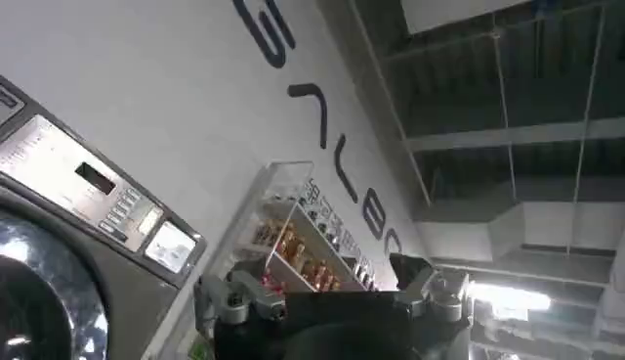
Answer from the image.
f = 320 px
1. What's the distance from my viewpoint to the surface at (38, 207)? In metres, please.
approximately 0.541 m
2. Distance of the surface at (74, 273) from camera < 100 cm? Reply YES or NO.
YES
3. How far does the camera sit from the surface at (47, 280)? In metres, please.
approximately 0.565 m
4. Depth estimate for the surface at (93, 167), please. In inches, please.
approximately 24.1 in
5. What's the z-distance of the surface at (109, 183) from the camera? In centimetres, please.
approximately 63.7 cm
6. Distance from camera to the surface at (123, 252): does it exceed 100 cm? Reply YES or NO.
NO
